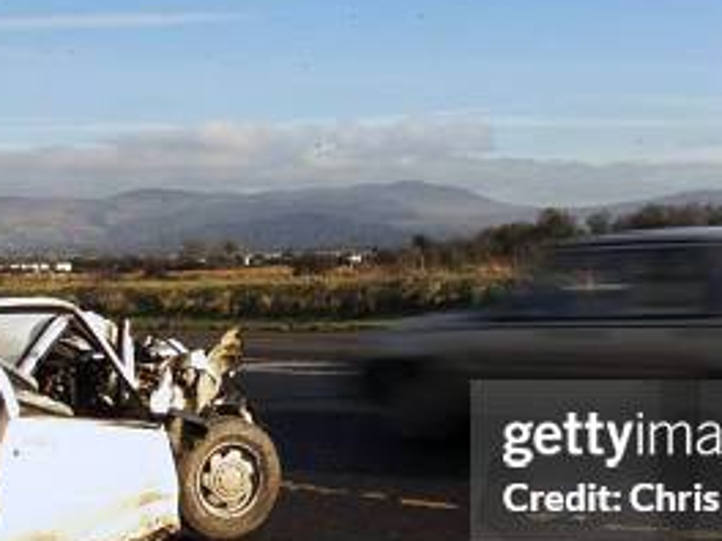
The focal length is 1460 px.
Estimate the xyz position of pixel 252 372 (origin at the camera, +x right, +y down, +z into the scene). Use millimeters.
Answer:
(-1214, 1153, 16394)

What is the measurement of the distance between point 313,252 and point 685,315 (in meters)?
48.0

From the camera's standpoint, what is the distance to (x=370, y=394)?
10.3 m

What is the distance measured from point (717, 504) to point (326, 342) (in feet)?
45.0

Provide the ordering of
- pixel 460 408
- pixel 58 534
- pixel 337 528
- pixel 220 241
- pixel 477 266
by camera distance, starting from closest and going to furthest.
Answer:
1. pixel 58 534
2. pixel 337 528
3. pixel 460 408
4. pixel 477 266
5. pixel 220 241

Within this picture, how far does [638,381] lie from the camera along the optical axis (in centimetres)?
879

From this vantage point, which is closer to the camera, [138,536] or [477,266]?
[138,536]

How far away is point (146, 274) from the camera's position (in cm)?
5822

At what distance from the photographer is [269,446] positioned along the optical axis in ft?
25.4

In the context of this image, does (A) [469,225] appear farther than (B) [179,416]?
Yes

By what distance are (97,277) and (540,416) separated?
154ft

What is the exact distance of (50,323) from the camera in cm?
728

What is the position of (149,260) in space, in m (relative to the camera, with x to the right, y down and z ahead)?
(-9.34, -0.42, 64.28)

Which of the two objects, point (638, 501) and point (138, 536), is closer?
point (138, 536)

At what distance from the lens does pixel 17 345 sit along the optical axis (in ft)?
23.8

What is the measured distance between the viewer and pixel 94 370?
7.72 m

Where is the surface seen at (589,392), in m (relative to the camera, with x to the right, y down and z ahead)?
(1.39, 0.74, 8.98)

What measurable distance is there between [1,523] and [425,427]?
4380mm

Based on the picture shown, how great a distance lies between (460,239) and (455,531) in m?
31.7

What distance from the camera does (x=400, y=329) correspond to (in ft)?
33.5

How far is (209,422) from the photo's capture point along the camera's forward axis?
758cm

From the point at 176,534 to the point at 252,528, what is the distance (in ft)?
1.35

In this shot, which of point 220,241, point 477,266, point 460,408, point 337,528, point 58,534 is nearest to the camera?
point 58,534
